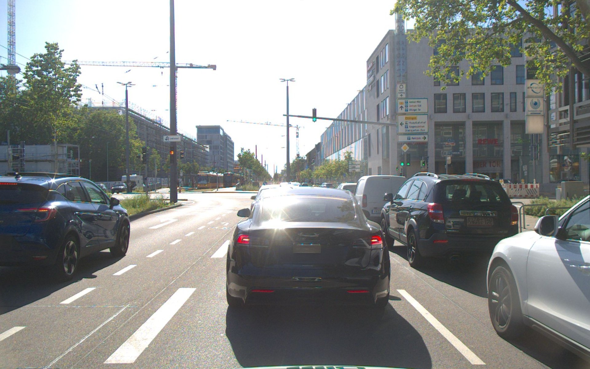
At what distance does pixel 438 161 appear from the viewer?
76350mm

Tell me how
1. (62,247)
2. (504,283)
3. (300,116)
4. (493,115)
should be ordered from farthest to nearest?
(493,115) → (300,116) → (62,247) → (504,283)

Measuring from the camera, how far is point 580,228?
168 inches

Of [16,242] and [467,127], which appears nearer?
[16,242]

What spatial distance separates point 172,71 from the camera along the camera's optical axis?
32669mm

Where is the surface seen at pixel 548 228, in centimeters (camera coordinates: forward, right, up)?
(409, 205, -37)

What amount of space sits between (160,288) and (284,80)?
63399mm

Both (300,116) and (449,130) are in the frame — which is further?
(449,130)

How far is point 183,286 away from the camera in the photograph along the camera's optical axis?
23.9ft

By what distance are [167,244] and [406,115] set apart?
2410cm

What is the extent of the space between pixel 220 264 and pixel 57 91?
11.7 meters

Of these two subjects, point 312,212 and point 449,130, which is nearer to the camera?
point 312,212

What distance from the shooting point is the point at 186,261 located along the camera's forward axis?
9624 mm

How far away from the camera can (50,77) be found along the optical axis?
695 inches

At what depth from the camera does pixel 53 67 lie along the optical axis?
17.0m

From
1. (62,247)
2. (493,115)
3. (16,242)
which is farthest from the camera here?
(493,115)

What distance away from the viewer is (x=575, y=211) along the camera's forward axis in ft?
14.2

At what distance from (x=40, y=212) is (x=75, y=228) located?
3.15 feet

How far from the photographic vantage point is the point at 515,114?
221ft

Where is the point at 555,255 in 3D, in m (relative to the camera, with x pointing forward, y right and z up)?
(4.27, 2.20, -0.61)

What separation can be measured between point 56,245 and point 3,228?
0.73 meters

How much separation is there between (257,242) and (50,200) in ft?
12.5

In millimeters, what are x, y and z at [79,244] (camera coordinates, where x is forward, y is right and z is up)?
(7972, -3543, -965)
